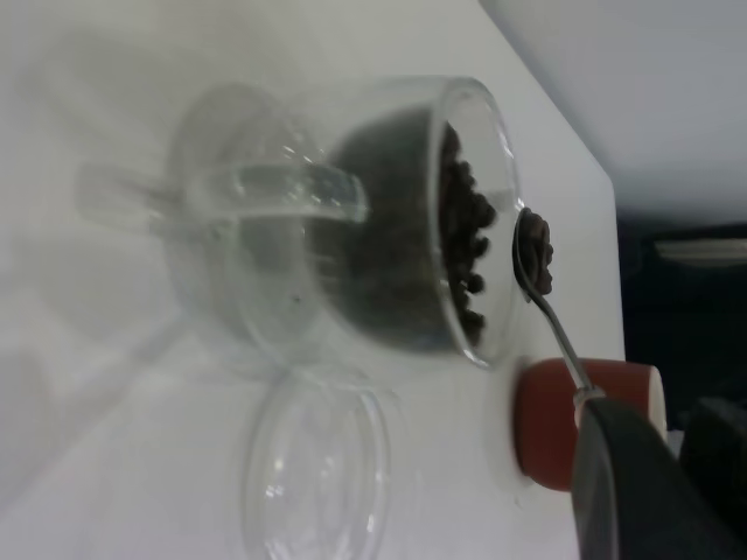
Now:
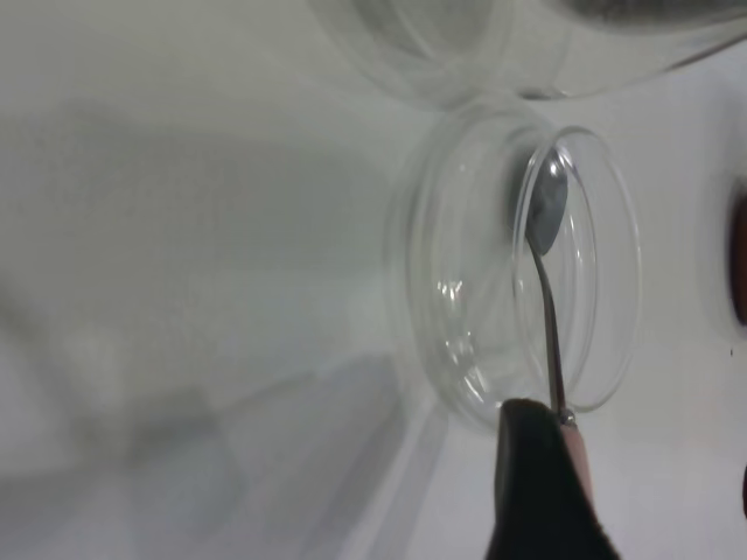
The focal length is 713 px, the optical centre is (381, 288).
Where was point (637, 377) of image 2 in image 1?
[435, 544]
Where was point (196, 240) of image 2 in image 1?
[110, 520]
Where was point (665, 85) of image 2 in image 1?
hidden
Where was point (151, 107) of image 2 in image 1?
[87, 436]
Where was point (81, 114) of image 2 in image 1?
[44, 454]
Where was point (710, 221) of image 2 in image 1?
[494, 402]
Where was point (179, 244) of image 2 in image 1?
[99, 526]
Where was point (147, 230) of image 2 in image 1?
[80, 521]
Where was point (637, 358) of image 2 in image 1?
[435, 529]
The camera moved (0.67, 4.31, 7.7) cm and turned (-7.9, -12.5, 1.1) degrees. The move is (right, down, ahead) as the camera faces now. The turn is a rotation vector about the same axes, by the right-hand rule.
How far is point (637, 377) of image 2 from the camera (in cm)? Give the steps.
In image 1: (435, 544)
Lens distortion: small
With the camera's turn undone = (435, 544) rotated by (7.9, 12.5, -1.1) degrees = (596, 443)
Disparity in y = 443 − 377 = 66 px
Pixels from centre = 443 − 288 = 155 px
Depth = (focal length × move down − pixels from centre × move ahead) / disparity = (713 × 4.31 − 155 × 7.7) / 66 = (3073.03 − 1193.5) / 66 = 1879.53 / 66 = 28.5 cm
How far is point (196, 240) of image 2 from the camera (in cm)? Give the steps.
In image 1: (110, 520)
Lens distortion: small
With the camera's turn undone = (110, 520) rotated by (7.9, 12.5, -1.1) degrees = (286, 409)
Disparity in y = 409 − 240 = 169 px
Pixels from centre = 409 − 288 = 121 px
Depth = (focal length × move down − pixels from centre × move ahead) / disparity = (713 × 4.31 − 121 × 7.7) / 169 = (3073.03 − 931.7) / 169 = 2141.33 / 169 = 12.7 cm
